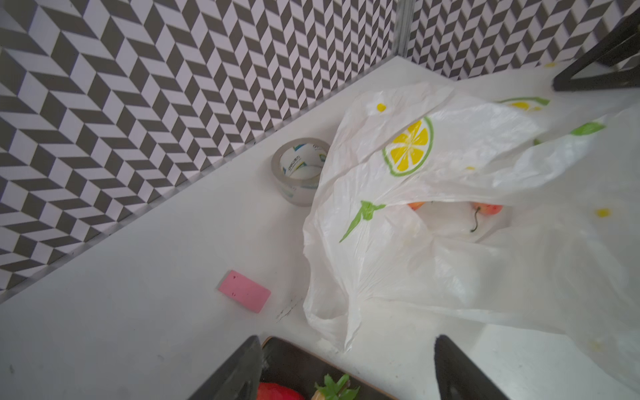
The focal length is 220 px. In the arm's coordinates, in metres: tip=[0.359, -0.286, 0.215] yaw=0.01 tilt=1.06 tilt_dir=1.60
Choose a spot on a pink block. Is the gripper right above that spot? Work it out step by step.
Pink block: pixel (252, 295)
Going straight down, the gripper lands at: (344, 365)
Offset right in the image ≈ -0.117 m
Offset up in the image ≈ 0.071 m
Image right, in the arm's axes = (cos(yaw), sin(yaw)) = (cos(0.01), sin(0.01)) = (1.000, 0.010)
Image up, in the arm's axes = (-sin(yaw), cos(yaw)) = (-0.010, 1.000)
Move = offset right · image right + offset up · image up = -0.117 · (1.000, 0.010) + 0.071 · (-0.010, 1.000) = (-0.118, 0.070) m
New position = tip + move = (0.359, -0.286) + (-0.118, 0.070) = (0.241, -0.216) m
Distance to move = √((-0.118)² + 0.070²) = 0.137 m
Lined up (within 0.02 m)? 0.137 ≥ 0.02, so no
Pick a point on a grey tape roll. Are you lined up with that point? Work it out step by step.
Grey tape roll: pixel (298, 159)
Going straight down, the gripper lands at: (344, 365)
Offset right in the image ≈ -0.075 m
Offset up in the image ≈ 0.289 m
Image right, in the arm's axes = (cos(yaw), sin(yaw)) = (cos(0.01), sin(0.01)) = (1.000, 0.010)
Image up, in the arm's axes = (-sin(yaw), cos(yaw)) = (-0.010, 1.000)
Move = offset right · image right + offset up · image up = -0.075 · (1.000, 0.010) + 0.289 · (-0.010, 1.000) = (-0.078, 0.288) m
New position = tip + move = (0.359, -0.286) + (-0.078, 0.288) = (0.281, 0.002) m
Distance to move = √((-0.078)² + 0.288²) = 0.298 m
Lined up (within 0.02 m)? 0.298 ≥ 0.02, so no
